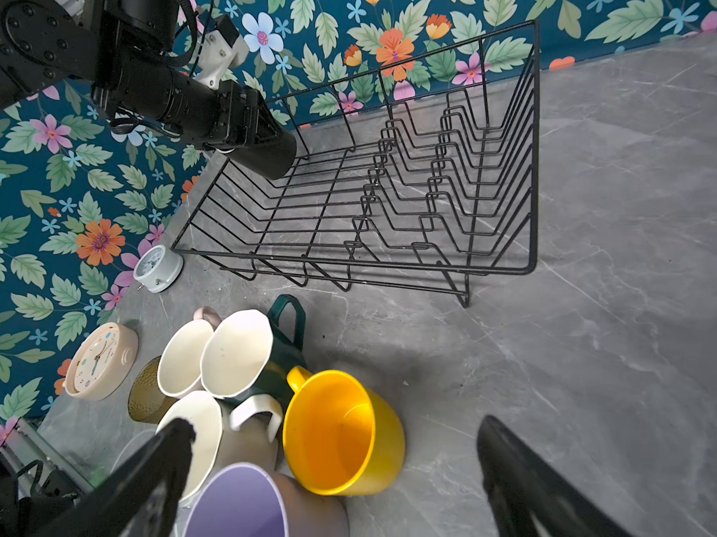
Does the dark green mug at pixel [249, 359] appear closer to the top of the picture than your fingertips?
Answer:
Yes
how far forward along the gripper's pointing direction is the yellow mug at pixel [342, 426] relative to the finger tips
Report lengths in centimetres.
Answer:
Around 15 cm
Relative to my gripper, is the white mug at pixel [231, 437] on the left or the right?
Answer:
Left
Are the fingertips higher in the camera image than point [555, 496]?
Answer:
Yes
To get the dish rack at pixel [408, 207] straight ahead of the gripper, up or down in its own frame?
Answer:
Down
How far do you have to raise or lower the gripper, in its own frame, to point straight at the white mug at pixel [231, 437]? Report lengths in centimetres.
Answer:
16 cm down
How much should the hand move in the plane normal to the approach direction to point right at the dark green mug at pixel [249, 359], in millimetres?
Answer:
89 mm left; 165 mm down
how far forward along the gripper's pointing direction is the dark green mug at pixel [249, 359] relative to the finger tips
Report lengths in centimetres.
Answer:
Around 20 cm
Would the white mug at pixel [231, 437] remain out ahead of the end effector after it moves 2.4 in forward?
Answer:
Yes
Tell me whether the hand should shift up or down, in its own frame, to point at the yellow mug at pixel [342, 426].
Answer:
Down
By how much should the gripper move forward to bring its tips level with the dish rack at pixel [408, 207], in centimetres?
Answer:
Around 36 cm
